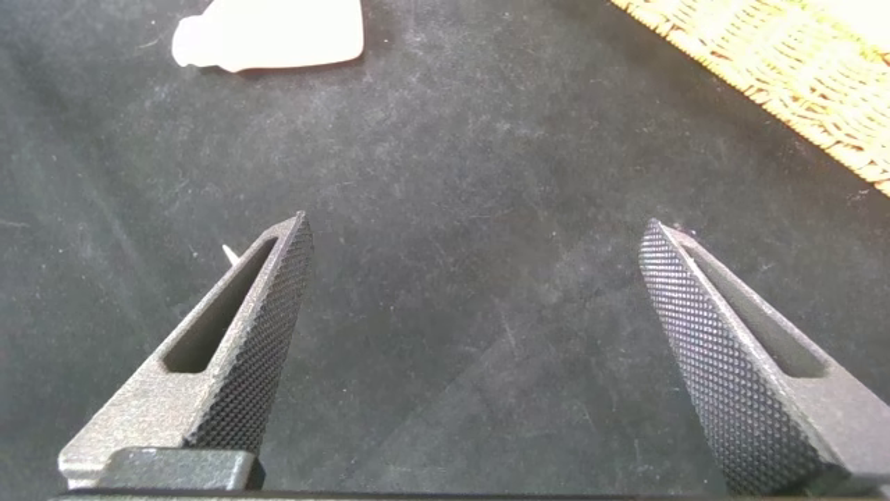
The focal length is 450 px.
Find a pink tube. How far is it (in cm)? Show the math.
Position in the image: (271, 32)
Opposite edges: (173, 36), (363, 36)
Size in pixels = 363 - 173 = 190 px
Real size ~ 12.1 cm
Depth = focal length * real size / size in pixels = 450 * 12.1 / 190 = 28.7 cm
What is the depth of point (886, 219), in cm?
23.5
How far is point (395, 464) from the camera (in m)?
0.223
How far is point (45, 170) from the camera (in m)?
0.285
